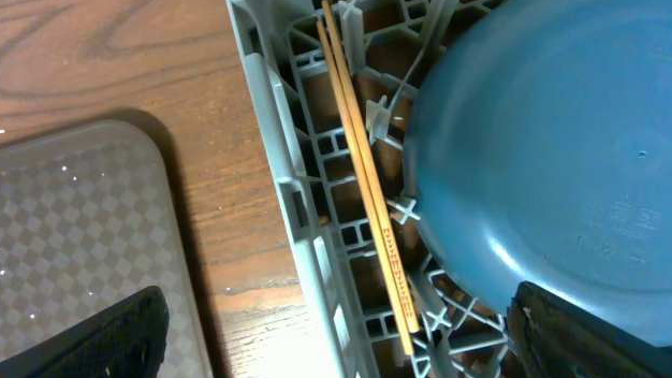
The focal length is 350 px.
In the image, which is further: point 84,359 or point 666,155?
point 666,155

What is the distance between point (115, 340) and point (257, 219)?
200 millimetres

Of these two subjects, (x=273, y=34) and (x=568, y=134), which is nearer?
(x=568, y=134)

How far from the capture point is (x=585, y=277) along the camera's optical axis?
0.157m

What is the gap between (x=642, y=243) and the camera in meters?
0.152

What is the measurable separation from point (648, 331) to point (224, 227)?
260mm

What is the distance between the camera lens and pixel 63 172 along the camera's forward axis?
0.285 metres

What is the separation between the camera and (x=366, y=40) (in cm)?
24.6

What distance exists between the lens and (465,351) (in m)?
0.243

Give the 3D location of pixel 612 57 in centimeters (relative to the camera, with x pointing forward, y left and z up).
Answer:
(15.1, -12.0, 5.7)

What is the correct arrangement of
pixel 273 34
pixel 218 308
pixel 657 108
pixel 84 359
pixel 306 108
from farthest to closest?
1. pixel 218 308
2. pixel 306 108
3. pixel 273 34
4. pixel 657 108
5. pixel 84 359

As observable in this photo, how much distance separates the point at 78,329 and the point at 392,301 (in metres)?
0.199

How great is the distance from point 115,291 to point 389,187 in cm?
23.5

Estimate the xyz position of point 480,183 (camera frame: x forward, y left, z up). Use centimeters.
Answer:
(16.5, -6.8, 0.3)

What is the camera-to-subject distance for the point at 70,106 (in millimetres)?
289

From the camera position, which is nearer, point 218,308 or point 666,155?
point 666,155

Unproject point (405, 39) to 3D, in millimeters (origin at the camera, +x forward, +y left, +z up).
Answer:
(252, -50, 109)

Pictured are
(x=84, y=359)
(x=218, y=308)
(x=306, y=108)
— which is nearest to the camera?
(x=84, y=359)

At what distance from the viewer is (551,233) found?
158 mm

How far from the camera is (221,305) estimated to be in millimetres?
274

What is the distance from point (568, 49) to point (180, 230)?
276 millimetres

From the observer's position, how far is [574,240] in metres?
0.157

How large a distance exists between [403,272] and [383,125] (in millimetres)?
99
